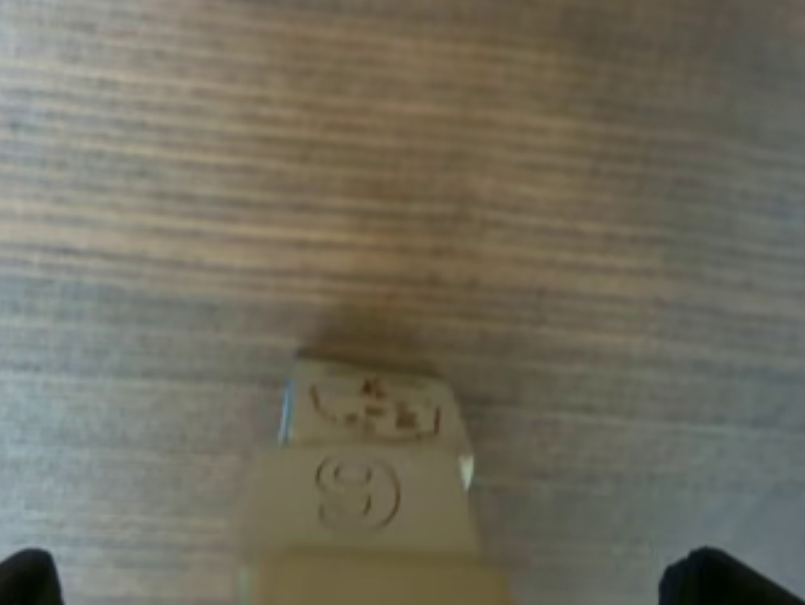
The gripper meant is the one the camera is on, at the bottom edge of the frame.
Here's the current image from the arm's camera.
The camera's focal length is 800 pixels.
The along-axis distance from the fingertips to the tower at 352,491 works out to 16mm.
